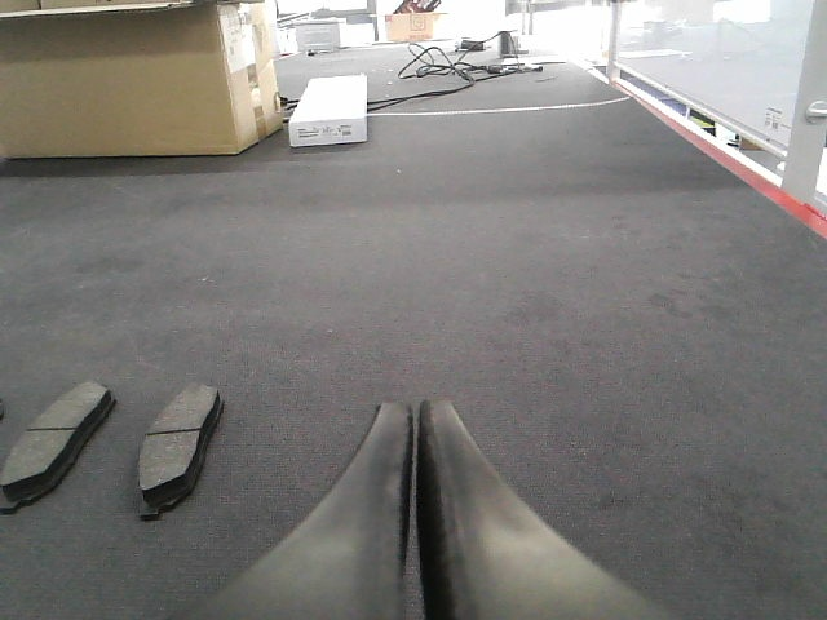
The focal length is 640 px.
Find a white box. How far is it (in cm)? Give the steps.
Location: (331, 110)
Edge pixels: (294, 113), (366, 108)
Apparent size = sqrt((366 - 294)^2 + (113 - 108)^2) = 72 px
Real size ≈ 14.0 cm
Depth = focal length * real size / apparent size = 640 * 14.0 / 72 = 124.4 cm
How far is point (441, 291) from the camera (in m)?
0.59
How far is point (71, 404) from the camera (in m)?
0.44
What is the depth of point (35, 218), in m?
0.86
